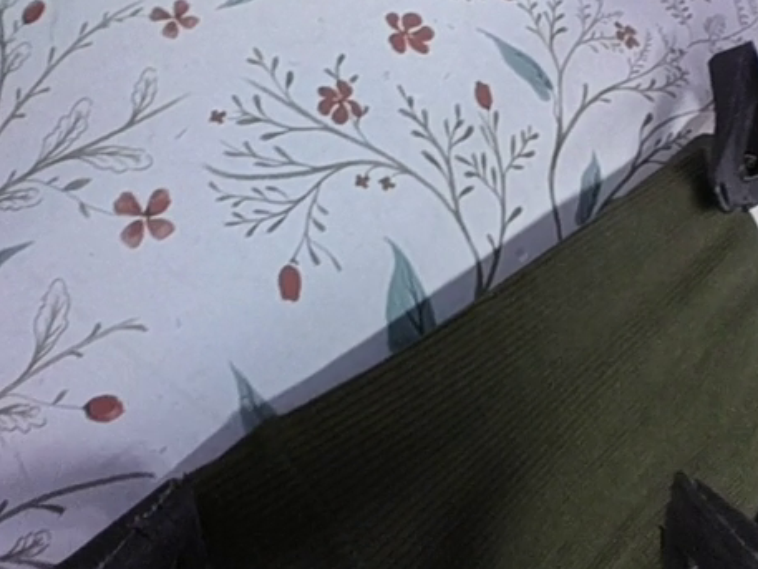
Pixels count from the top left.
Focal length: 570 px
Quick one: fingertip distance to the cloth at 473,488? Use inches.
1 inch

